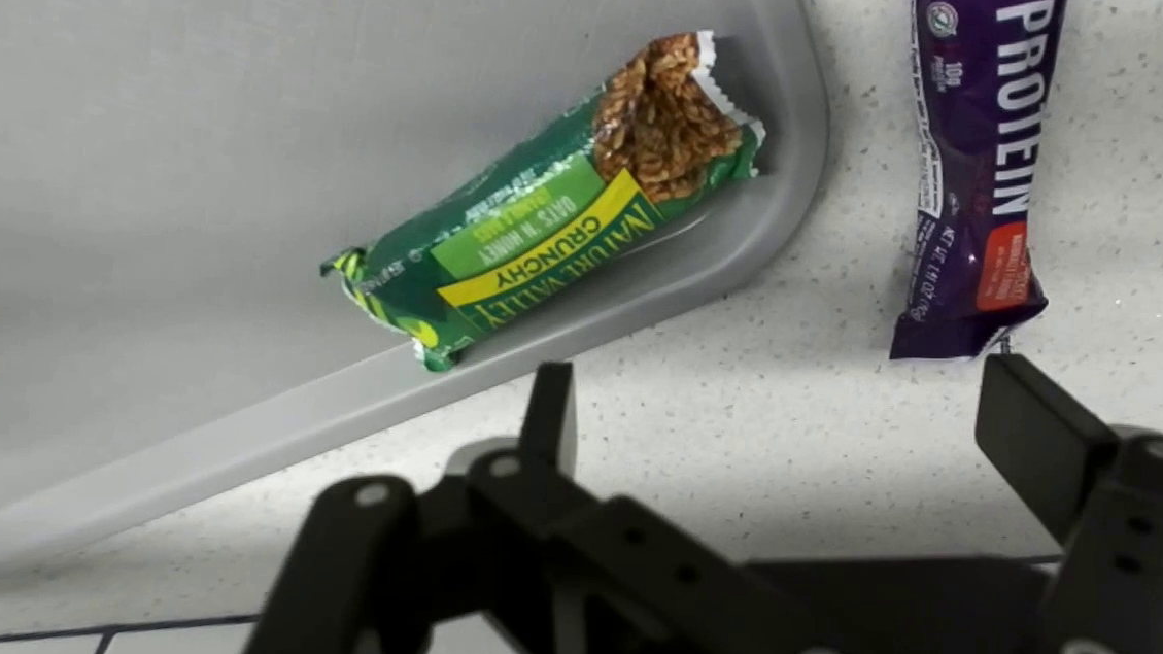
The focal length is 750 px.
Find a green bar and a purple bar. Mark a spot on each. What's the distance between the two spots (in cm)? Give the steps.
Green bar: at (533, 231), depth ≈ 20.8 cm
Purple bar: at (984, 146), depth ≈ 20.1 cm
Gap in the image plane ≈ 12.3 cm
Depth gap = 20.8 - 20.1 = 0.7 cm
Total distance = √(gap in the image plane² + depth gap²) = √(12.3² + 0.7²) = 12.3 cm
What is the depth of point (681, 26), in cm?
20.4
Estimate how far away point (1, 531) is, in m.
0.290
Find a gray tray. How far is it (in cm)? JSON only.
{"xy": [228, 95], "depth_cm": 20.4}
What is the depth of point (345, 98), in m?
0.207
